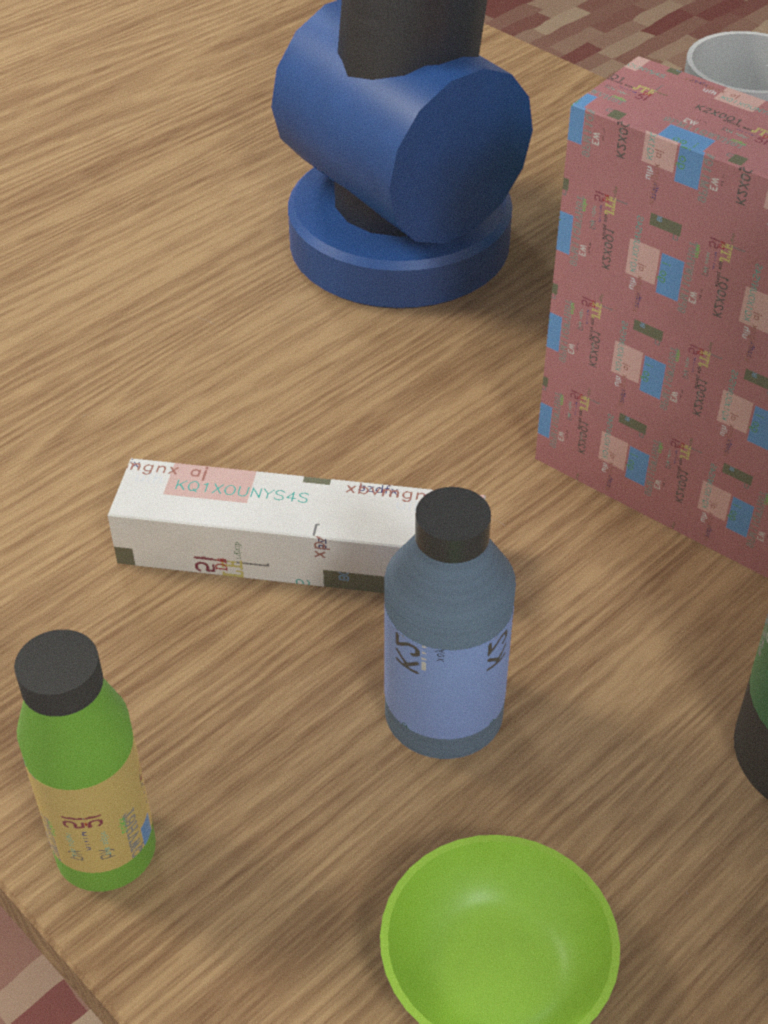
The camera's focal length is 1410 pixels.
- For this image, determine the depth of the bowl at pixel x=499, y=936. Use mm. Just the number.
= 564
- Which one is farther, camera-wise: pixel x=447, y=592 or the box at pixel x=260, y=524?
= box at pixel x=260, y=524
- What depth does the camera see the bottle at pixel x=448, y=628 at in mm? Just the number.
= 565
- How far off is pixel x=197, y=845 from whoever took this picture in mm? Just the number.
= 598
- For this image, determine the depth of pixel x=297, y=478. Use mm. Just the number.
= 704
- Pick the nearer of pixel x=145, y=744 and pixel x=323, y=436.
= pixel x=145, y=744
